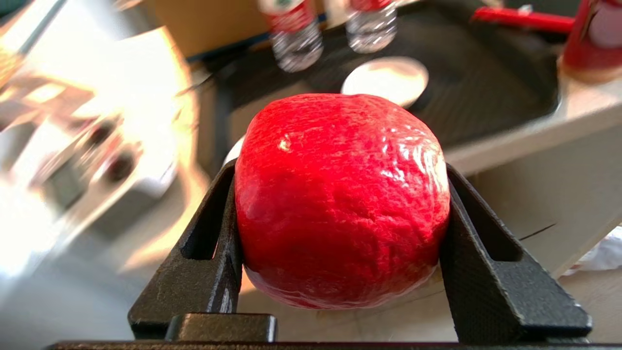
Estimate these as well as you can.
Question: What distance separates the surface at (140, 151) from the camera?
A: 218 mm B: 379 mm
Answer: B: 379 mm

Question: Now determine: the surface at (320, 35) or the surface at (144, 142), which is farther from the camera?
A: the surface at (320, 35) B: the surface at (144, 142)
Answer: A: the surface at (320, 35)

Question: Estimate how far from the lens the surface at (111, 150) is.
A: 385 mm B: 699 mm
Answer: A: 385 mm

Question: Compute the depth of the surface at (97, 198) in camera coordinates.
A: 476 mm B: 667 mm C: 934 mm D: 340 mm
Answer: D: 340 mm

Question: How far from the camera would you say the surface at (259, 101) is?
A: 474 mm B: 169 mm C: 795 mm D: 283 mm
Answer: A: 474 mm

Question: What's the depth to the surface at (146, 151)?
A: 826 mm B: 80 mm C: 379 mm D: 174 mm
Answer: C: 379 mm

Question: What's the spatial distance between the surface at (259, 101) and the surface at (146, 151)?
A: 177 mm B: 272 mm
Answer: A: 177 mm

